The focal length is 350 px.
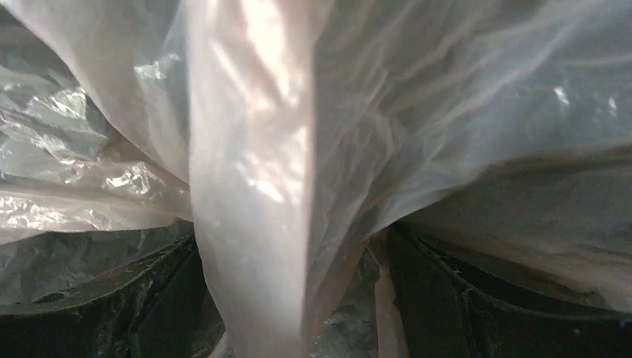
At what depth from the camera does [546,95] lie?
9.5 cm

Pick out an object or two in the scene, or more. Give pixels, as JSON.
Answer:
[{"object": "bag", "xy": [251, 149]}]

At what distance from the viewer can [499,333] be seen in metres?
0.064

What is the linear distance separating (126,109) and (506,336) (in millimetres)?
114

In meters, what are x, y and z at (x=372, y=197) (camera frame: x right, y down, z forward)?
(0.017, 0.005, 0.103)

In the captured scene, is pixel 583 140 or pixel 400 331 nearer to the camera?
pixel 583 140

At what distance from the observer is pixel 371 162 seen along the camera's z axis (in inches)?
3.90

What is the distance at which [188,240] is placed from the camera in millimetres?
118

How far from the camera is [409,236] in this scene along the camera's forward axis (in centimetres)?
12.3

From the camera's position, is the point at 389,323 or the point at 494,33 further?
the point at 389,323

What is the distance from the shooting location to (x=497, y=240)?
0.367 ft

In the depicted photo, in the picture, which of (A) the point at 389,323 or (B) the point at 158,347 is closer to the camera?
(B) the point at 158,347

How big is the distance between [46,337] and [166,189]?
7.2cm

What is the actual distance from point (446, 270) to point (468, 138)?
0.037m

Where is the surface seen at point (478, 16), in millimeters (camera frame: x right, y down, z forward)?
(41, -41, 89)

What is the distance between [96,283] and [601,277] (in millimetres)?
141

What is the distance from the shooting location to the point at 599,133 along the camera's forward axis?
0.309ft

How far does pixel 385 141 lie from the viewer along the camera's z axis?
9.9 cm
